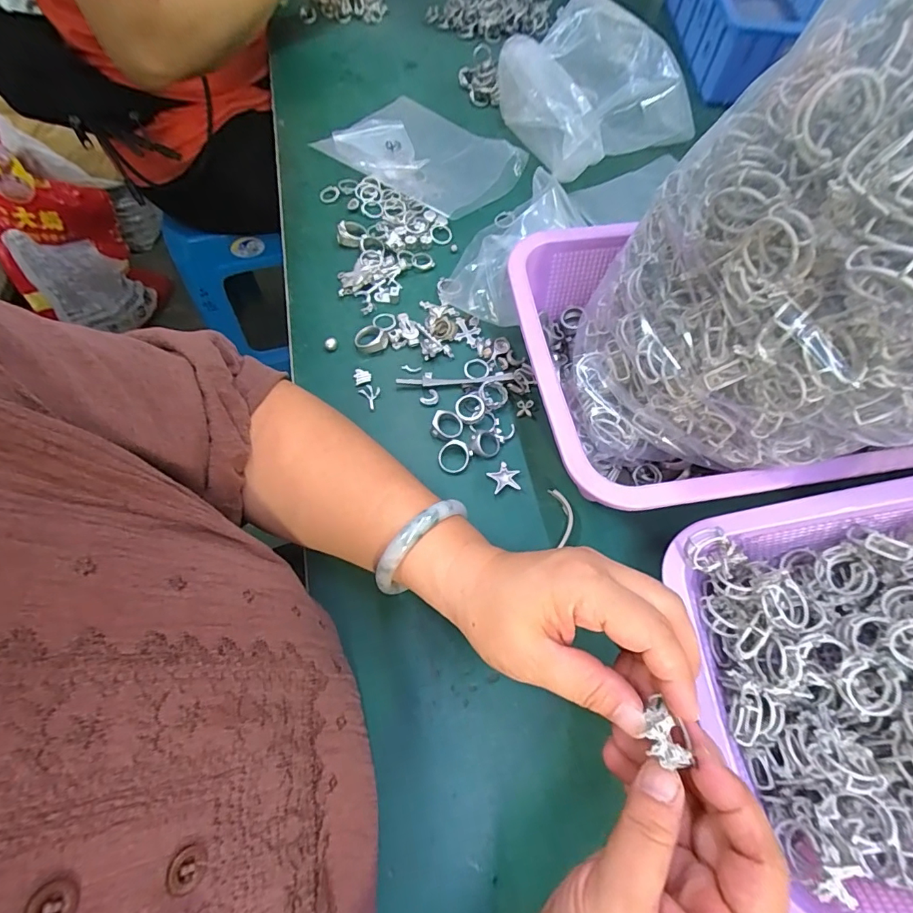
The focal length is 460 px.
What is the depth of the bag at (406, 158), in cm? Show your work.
Edges: (311, 144), (527, 159)
Actual size ≈ 23.4 cm
Size in the image = √((527 - 311)² + (159 - 144)²) = 217 px
Distance = focal length · actual size / size in the image = 460 · 23.4 / 217 = 49.6 cm
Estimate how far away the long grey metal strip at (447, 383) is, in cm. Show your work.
Edges: (396, 383), (514, 377)
Actual size ≈ 9.7 cm
Size in the image = √((514 - 396)² + (383 - 377)²) = 118 px
Distance = focal length · actual size / size in the image = 460 · 9.7 / 118 = 37.8 cm
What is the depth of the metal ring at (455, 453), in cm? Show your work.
Edges: (454, 439), (454, 475)
Actual size ≈ 2.7 cm
Size in the image = 475 - 439 = 36 px
Distance = focal length · actual size / size in the image = 460 · 2.7 / 36 = 34.5 cm
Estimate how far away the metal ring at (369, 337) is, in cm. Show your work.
Edges: (354, 339), (389, 339)
Actual size ≈ 3.0 cm
Size in the image = 389 - 354 = 35 px
Distance = focal length · actual size / size in the image = 460 · 3.0 / 35 = 39.4 cm
